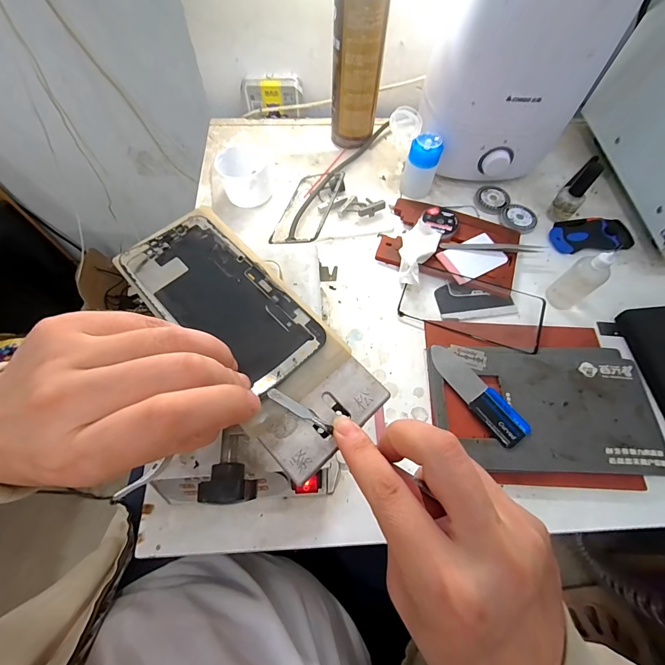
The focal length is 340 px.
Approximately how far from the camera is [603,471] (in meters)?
0.320

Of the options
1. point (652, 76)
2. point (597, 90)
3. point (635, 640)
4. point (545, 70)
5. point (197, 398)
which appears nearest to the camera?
point (197, 398)

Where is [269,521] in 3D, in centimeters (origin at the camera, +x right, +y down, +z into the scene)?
(-5.7, 17.2, 30.6)

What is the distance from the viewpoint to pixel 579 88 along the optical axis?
1.242ft

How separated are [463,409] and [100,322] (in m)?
0.315

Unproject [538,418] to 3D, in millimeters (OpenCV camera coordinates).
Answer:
(206, 86, 339)

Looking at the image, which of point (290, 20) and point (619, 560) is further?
point (619, 560)

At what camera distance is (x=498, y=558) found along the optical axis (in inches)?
5.17

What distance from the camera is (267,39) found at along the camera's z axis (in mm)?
484

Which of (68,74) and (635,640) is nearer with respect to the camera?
(68,74)

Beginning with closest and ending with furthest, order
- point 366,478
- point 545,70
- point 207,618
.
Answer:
point 366,478, point 207,618, point 545,70

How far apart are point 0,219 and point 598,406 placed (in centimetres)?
129.3

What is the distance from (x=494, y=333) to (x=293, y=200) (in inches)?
12.17

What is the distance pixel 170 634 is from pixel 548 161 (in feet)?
2.394

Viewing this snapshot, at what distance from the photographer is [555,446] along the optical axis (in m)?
0.328

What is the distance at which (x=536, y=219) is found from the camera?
0.461 metres

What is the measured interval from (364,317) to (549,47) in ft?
1.074

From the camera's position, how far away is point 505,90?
0.373 m

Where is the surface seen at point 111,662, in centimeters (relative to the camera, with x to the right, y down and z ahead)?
(-15.4, 22.9, 23.4)

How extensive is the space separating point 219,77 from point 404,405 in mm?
560

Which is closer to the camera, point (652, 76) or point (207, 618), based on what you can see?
point (207, 618)

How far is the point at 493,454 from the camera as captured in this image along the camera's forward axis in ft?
1.063

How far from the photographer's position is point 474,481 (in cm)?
14.1
